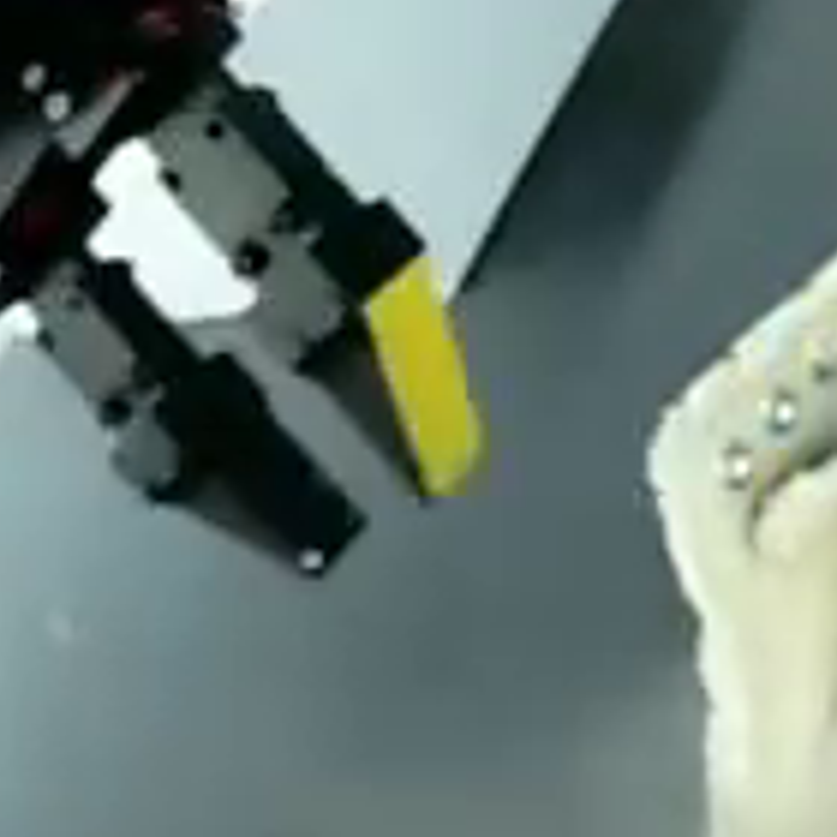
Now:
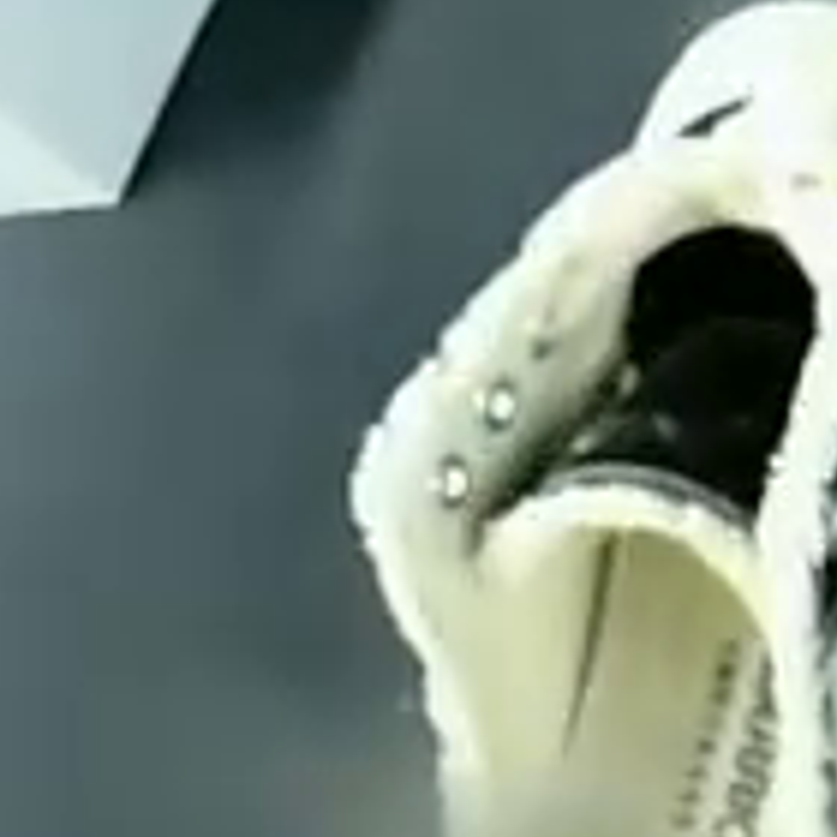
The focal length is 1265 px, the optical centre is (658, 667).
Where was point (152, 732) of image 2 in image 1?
[447, 744]
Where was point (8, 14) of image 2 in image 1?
[362, 115]
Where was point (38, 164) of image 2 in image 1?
hidden
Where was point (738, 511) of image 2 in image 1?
out of view
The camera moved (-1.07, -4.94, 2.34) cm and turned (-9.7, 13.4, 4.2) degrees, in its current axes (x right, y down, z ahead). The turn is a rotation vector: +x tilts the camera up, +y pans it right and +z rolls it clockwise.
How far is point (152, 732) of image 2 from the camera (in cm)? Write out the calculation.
Match in image 1: (447, 744)
Lens distortion: too large to triangulate
Estimated depth ≈ 33.3 cm
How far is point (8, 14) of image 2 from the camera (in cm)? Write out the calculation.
Match in image 1: (362, 115)
Lens distortion: too large to triangulate
Estimated depth ≈ 32.2 cm
